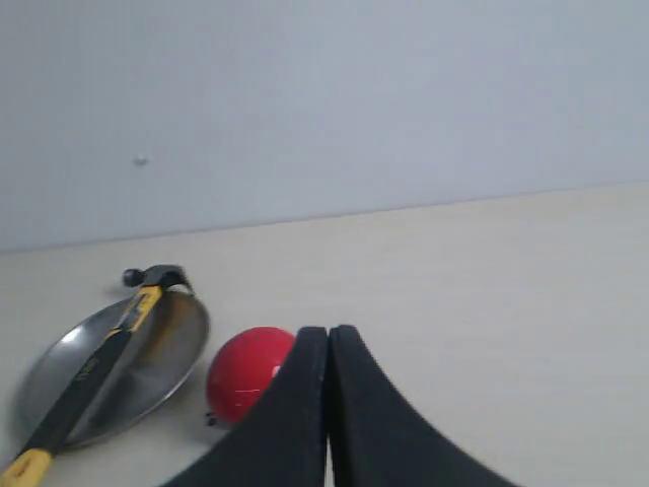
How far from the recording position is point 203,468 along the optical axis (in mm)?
64

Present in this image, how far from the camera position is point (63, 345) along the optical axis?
0.57 metres

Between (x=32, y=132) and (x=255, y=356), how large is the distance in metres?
0.51

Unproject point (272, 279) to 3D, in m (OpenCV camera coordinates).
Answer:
(-0.061, 0.068, 0.607)

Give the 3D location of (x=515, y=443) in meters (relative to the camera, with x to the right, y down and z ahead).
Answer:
(0.139, 0.159, 0.364)

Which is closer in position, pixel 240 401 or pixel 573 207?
pixel 240 401

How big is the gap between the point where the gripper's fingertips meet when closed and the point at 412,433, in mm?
48

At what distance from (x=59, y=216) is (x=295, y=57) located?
47.2cm

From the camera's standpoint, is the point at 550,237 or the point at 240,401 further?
the point at 550,237

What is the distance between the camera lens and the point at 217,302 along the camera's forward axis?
596 millimetres

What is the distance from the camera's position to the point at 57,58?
0.62 meters

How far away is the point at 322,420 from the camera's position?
90 millimetres

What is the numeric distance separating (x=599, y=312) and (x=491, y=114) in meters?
0.24

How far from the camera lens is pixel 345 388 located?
0.289 feet

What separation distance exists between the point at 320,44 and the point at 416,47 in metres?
0.10

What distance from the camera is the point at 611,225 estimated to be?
540mm

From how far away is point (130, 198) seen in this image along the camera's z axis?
2.424 ft

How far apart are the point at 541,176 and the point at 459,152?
0.10 m

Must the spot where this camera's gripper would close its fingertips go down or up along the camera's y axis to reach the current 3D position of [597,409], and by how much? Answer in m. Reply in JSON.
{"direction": "down", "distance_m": 0.103}

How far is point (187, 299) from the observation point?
1.918 ft

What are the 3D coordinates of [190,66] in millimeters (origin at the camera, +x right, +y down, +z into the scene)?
(-158, -187, 598)

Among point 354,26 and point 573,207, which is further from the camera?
point 573,207

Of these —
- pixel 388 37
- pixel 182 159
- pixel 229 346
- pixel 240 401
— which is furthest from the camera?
pixel 182 159

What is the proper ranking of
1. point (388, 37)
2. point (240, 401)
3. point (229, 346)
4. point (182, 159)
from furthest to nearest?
point (182, 159) > point (388, 37) > point (229, 346) > point (240, 401)

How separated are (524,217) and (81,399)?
50.5 cm

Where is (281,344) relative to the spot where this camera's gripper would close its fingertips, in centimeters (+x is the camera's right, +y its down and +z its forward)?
(-3.6, 6.6, 29.2)

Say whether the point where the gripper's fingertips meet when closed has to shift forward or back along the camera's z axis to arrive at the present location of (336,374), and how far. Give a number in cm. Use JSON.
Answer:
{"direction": "back", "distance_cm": 2.6}
